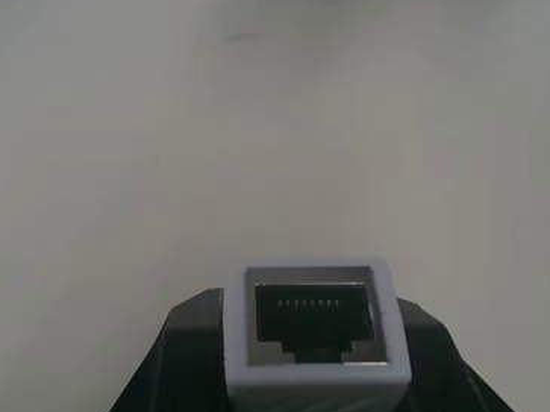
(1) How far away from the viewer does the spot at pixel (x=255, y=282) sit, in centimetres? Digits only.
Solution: 7.4
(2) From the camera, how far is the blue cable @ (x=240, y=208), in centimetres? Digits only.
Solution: Not in frame.
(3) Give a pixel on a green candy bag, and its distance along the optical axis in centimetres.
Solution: Not in the image.
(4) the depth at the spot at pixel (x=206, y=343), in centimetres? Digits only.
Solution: 7.2
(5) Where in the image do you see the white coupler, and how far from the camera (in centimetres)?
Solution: (x=312, y=329), 7.2 centimeters
